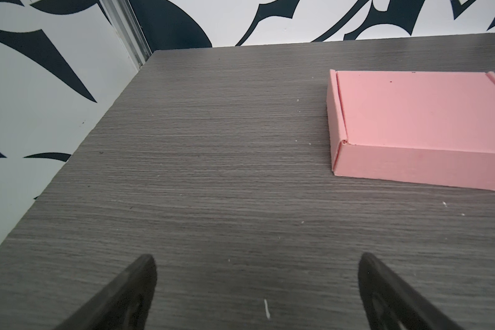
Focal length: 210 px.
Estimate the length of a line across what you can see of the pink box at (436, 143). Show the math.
Actual size ≈ 10.9 cm
Endpoints: (436, 184), (437, 72)
Apparent size = √((437 - 436)² + (184 - 72)²) = 112 px
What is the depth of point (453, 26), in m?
0.374
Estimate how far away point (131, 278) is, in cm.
7.9
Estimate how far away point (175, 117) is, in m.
0.285
